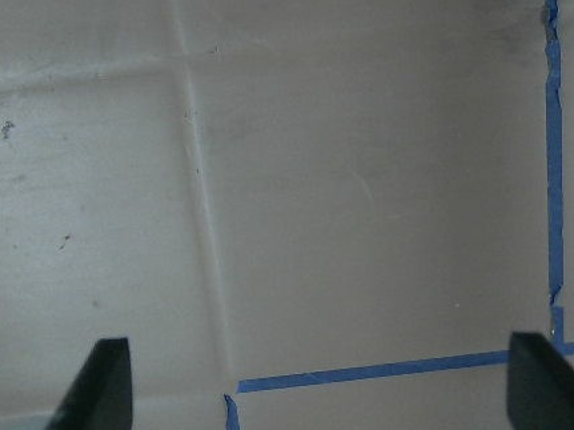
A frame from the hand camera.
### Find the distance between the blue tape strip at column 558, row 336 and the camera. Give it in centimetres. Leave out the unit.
44.5

